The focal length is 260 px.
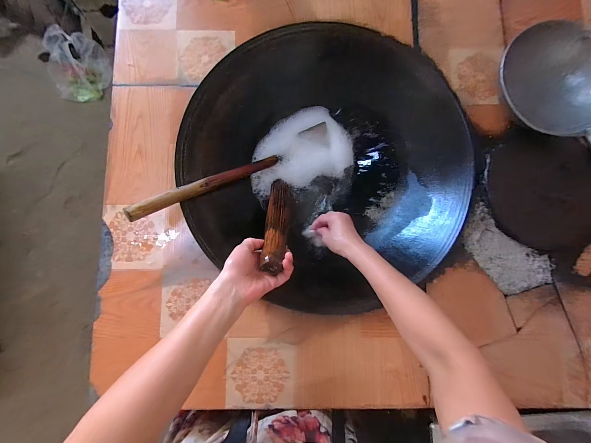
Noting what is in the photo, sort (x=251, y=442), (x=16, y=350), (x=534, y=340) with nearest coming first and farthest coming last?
(x=251, y=442) < (x=534, y=340) < (x=16, y=350)

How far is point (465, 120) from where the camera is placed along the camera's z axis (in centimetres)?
50.5

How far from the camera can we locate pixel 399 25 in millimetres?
524

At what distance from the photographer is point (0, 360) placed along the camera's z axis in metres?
1.046

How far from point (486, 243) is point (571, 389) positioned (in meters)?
0.300

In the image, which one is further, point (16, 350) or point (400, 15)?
point (16, 350)

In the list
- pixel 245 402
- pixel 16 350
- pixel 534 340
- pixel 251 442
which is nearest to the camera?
pixel 251 442

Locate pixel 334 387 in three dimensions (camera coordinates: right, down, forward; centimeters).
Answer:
(6.9, 29.8, 46.3)

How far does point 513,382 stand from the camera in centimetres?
50.9

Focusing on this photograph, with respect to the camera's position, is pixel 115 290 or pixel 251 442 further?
pixel 115 290

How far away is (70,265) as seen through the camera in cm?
119.1

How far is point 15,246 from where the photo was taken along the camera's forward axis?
116.1 centimetres

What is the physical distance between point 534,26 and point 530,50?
38 millimetres

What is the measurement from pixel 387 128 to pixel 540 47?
0.289m

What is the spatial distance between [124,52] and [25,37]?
1170 mm

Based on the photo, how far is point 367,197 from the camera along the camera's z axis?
0.616 meters

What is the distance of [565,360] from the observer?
47.5cm

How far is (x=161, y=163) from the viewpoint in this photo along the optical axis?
49.7 cm

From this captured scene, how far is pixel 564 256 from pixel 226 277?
61.6cm

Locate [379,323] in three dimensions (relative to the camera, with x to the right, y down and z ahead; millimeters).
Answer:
(153, 185, 469)

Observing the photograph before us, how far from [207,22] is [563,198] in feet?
2.537

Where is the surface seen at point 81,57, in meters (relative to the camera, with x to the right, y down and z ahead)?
(-0.894, -0.686, 1.085)

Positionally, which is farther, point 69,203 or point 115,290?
point 69,203
